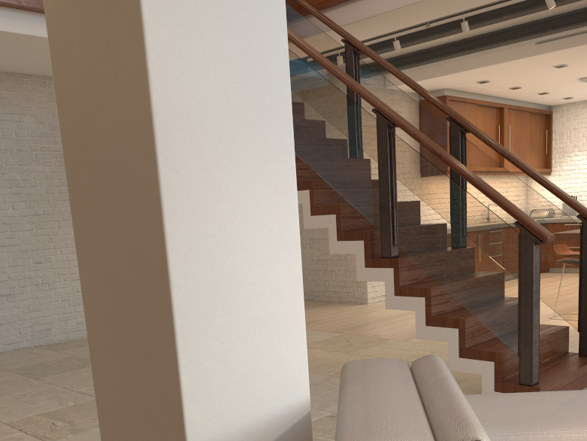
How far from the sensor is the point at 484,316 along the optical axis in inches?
159

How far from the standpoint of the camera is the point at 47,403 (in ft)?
15.4

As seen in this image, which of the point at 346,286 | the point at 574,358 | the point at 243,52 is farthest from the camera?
the point at 346,286

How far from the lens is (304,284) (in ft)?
31.7

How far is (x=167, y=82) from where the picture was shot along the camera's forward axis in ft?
5.20

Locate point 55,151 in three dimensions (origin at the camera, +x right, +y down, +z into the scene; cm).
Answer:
(-261, -72, 754)

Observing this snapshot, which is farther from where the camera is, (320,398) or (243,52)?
(320,398)

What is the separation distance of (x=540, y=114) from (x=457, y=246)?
8312mm

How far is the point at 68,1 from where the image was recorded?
1.77 meters

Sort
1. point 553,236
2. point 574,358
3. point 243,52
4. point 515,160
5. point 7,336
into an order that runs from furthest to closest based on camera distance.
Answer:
point 7,336 > point 515,160 > point 574,358 > point 553,236 > point 243,52

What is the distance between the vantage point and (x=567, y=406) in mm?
2278

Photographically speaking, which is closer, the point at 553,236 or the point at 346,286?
the point at 553,236

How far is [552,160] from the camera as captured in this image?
1176cm

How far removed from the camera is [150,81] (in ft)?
5.10

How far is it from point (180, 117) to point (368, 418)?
2.78ft

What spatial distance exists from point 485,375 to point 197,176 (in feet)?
9.69

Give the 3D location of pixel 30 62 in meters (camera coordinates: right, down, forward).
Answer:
(-2.58, -1.50, 6.92)

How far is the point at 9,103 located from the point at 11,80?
0.23 m

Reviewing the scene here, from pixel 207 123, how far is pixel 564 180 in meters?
11.1

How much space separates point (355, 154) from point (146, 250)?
3259 mm

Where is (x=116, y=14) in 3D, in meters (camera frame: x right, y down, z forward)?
(-0.40, -0.46, 1.62)

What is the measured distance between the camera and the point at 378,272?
15.0 feet

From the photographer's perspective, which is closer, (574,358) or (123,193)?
(123,193)
